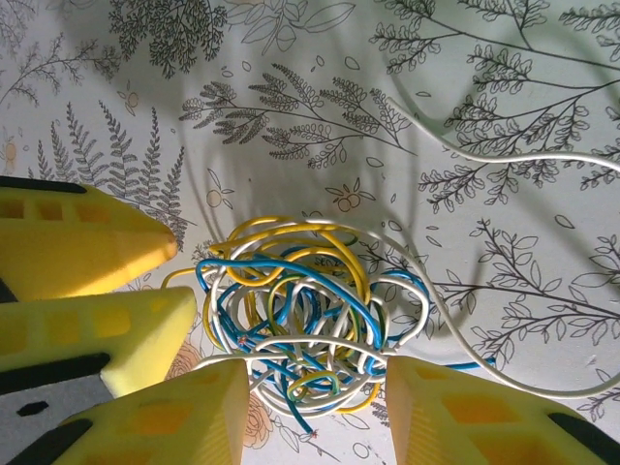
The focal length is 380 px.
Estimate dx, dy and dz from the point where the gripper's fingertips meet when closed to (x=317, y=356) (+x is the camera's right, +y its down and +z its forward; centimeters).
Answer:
(0.0, 0.8, 4.1)

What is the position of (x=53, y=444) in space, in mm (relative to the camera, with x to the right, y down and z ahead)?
(-40, 32, 57)

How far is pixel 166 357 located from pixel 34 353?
0.116 ft

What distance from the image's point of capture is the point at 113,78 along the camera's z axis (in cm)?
19.7

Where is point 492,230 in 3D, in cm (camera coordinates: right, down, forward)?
(5.6, -0.1, 11.8)

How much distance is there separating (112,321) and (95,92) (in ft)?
0.509

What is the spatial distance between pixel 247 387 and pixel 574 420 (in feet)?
0.218

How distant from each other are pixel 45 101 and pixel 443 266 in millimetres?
248

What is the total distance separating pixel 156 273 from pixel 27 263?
0.069 m

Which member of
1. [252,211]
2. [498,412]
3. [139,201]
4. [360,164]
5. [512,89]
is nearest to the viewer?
[498,412]

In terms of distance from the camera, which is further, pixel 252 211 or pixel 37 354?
pixel 252 211

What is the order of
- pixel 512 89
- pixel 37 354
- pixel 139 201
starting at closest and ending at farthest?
1. pixel 37 354
2. pixel 512 89
3. pixel 139 201

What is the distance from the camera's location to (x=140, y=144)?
0.625 ft

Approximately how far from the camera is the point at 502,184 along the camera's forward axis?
0.116 meters

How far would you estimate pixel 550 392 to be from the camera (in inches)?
4.43

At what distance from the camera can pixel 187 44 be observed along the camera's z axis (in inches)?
6.77

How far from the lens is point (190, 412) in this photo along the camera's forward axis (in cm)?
6.7

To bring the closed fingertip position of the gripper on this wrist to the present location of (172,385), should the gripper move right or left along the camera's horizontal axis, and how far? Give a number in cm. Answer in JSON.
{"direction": "left", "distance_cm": 2.9}

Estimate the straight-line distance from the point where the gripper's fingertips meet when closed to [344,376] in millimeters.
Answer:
46

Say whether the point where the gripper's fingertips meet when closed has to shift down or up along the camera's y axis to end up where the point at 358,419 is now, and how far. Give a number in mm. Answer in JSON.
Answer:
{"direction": "down", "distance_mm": 36}

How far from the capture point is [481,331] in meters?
0.121

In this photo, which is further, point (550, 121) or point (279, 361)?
point (279, 361)

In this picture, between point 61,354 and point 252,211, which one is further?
point 252,211

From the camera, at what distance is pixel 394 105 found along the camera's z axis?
0.130m

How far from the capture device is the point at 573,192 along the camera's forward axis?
10.7 cm

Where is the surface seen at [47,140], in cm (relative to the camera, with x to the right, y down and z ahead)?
(-16.2, -5.6, 22.9)

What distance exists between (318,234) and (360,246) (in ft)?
0.056
